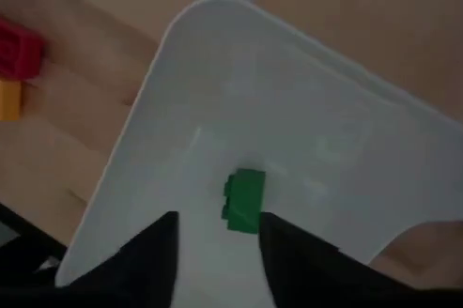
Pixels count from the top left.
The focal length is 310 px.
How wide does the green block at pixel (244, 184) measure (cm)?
2.2 cm

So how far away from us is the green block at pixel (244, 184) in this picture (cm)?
19.4 cm

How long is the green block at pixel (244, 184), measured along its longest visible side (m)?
0.040 m

